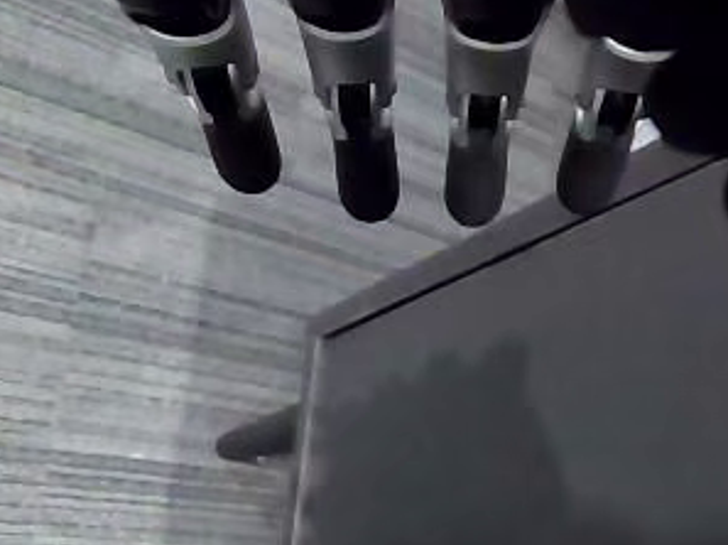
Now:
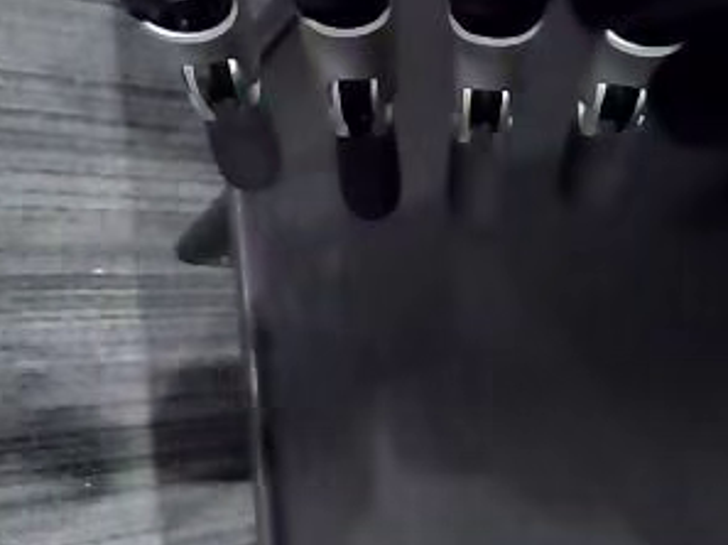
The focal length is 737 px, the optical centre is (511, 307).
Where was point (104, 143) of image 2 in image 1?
[173, 337]
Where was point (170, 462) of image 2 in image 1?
out of view
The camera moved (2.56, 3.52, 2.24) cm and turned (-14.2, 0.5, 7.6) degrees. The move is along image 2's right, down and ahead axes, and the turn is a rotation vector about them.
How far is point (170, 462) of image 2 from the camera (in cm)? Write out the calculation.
In image 1: out of view, so can't triangulate
Estimated depth ≈ 58.3 cm
